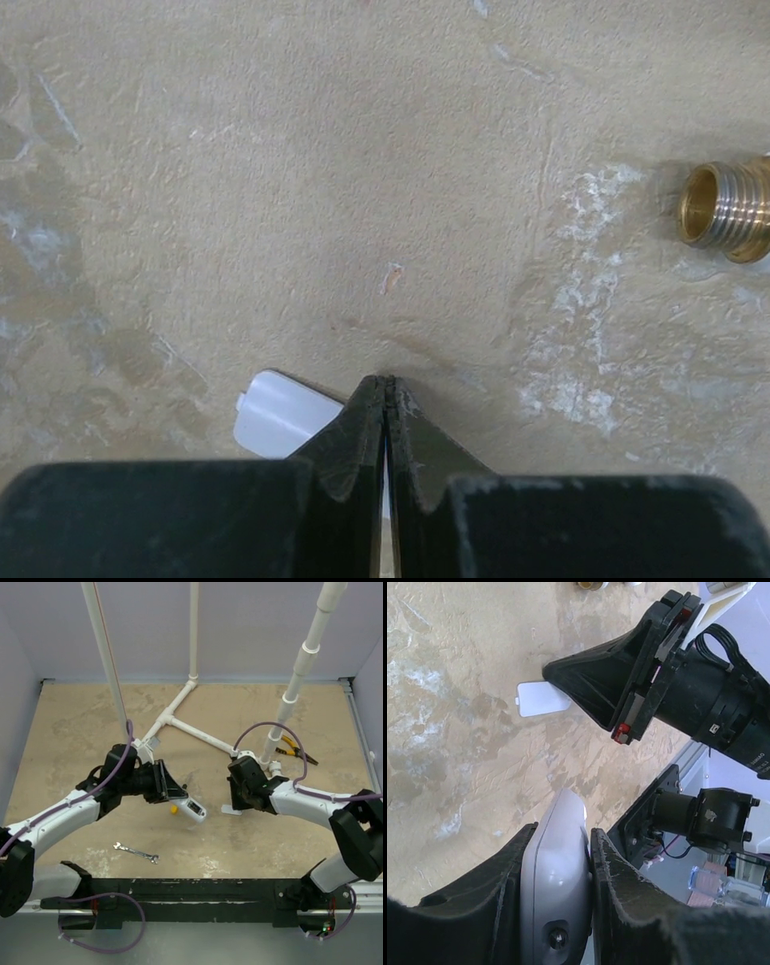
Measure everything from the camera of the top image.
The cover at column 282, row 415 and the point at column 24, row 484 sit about 4.9in from each other.
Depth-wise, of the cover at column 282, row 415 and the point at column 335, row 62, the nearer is the point at column 335, row 62.
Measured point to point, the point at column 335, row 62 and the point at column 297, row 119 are 0.7in apart.
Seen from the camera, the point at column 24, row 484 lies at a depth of 1.3in.
